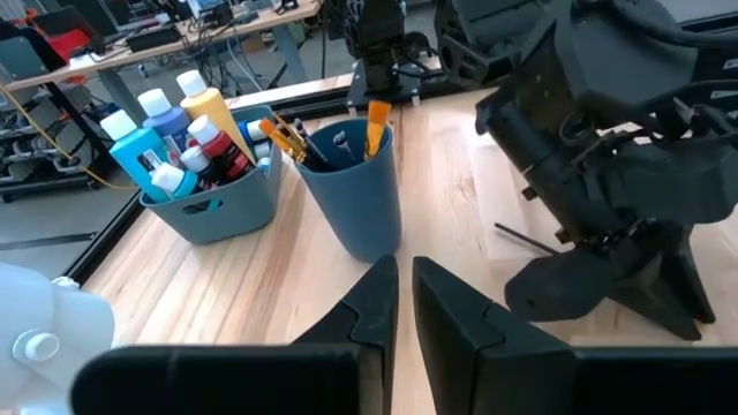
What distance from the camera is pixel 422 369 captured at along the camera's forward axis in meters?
0.280

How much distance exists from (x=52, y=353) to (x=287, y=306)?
17.2cm

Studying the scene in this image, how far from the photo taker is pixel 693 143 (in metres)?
0.212

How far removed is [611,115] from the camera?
7.67 inches

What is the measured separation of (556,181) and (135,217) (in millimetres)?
553

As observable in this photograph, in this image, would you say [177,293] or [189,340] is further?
[177,293]

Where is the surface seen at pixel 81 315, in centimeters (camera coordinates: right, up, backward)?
(-22.4, -8.1, -28.5)

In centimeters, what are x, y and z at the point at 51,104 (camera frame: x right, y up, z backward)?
(-206.5, 68.6, -237.6)

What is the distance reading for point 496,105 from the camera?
0.277m

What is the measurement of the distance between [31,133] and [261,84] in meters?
1.609

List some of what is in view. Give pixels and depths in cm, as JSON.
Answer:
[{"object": "teal tub", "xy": [213, 208], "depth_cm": 41.2}, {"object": "dark blue cup", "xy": [351, 183], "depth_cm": 29.4}]

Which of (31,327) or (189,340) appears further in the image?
(189,340)

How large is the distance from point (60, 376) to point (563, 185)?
0.374 meters

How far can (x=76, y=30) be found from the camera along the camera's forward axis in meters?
2.166

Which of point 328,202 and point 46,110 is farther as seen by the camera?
point 46,110

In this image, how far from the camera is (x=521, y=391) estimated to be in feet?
0.146

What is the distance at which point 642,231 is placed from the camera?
0.258 metres

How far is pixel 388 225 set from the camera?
34.6 cm
